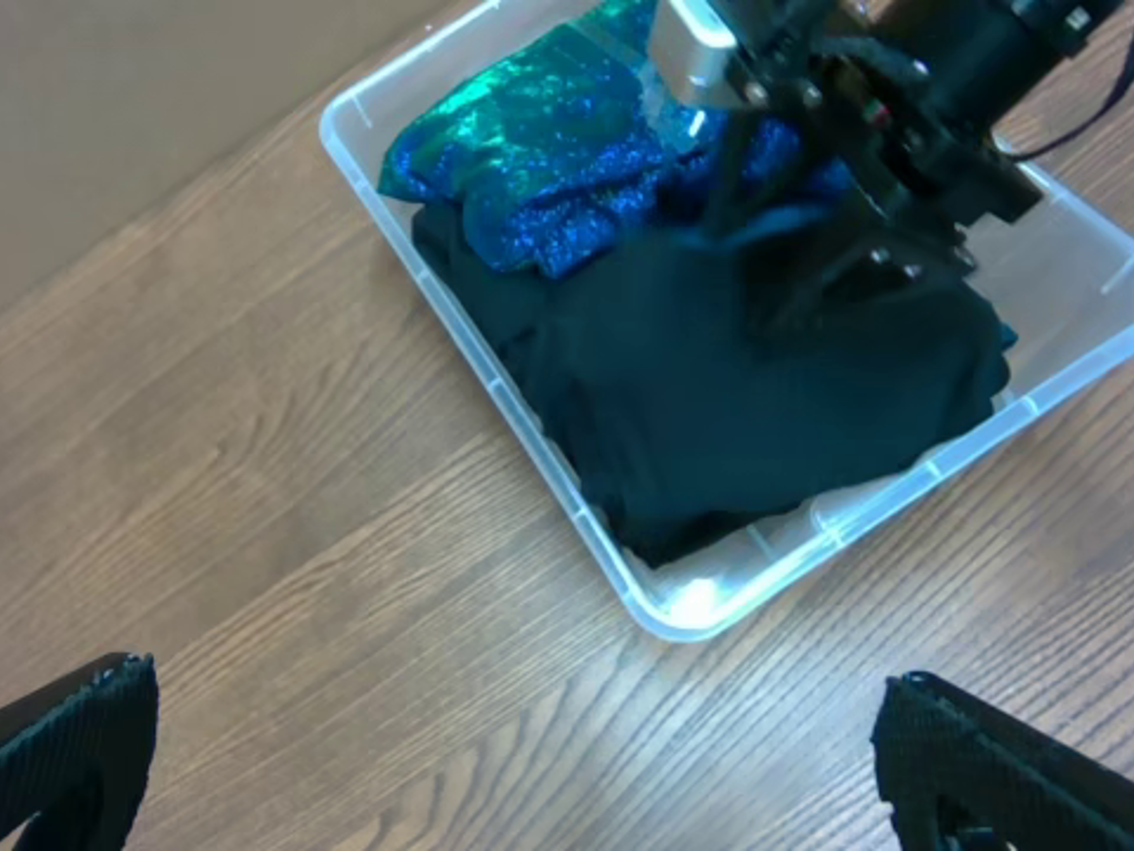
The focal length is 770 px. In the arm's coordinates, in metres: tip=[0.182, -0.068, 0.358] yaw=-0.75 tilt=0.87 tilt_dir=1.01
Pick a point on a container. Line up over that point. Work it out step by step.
Container: at (1083, 294)
Spot straight below the gripper: (656, 737)
Error right in the picture: about 0.218 m
Error up in the picture: about 0.196 m
Picture right, in the arm's axes = (cos(yaw), sin(yaw)) = (cos(-0.75), sin(-0.75)) = (0.732, -0.682)
Picture up, in the arm's axes = (-sin(yaw), cos(yaw)) = (0.682, 0.732)
Move = error right * picture right + error up * picture up = 0.218 * (0.732, -0.682) + 0.196 * (0.682, 0.732) = (0.293, -0.005) m
New position = tip + move = (0.182, -0.068) + (0.293, -0.005) = (0.475, -0.073) m
Distance to move = sqrt(0.293^2 + (-0.005)^2) = 0.293 m
Lined up already (within 0.02 m)? 0.293 >= 0.02, so no
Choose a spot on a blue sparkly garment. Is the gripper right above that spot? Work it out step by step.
Blue sparkly garment: at (537, 150)
Spot straight below the gripper: (656, 737)
Error right in the picture: about -0.038 m
Error up in the picture: about 0.282 m
Picture right, in the arm's axes = (cos(yaw), sin(yaw)) = (cos(-0.75), sin(-0.75)) = (0.732, -0.682)
Picture up, in the arm's axes = (-sin(yaw), cos(yaw)) = (0.682, 0.732)
Move = error right * picture right + error up * picture up = -0.038 * (0.732, -0.682) + 0.282 * (0.682, 0.732) = (0.165, 0.232) m
New position = tip + move = (0.182, -0.068) + (0.165, 0.232) = (0.347, 0.164) m
Distance to move = sqrt(0.165^2 + 0.232^2) = 0.285 m
Lined up (within 0.02 m)? 0.285 >= 0.02, so no
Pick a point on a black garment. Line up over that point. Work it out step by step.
Black garment: at (712, 421)
Spot straight below the gripper: (656, 737)
Error right in the picture: about 0.039 m
Error up in the picture: about 0.132 m
Picture right, in the arm's axes = (cos(yaw), sin(yaw)) = (cos(-0.75), sin(-0.75)) = (0.732, -0.682)
Picture up, in the arm's axes = (-sin(yaw), cos(yaw)) = (0.682, 0.732)
Move = error right * picture right + error up * picture up = 0.039 * (0.732, -0.682) + 0.132 * (0.682, 0.732) = (0.119, 0.070) m
New position = tip + move = (0.182, -0.068) + (0.119, 0.070) = (0.301, 0.002) m
Distance to move = sqrt(0.119^2 + 0.070^2) = 0.138 m
Lined up already (within 0.02 m)? 0.138 >= 0.02, so no
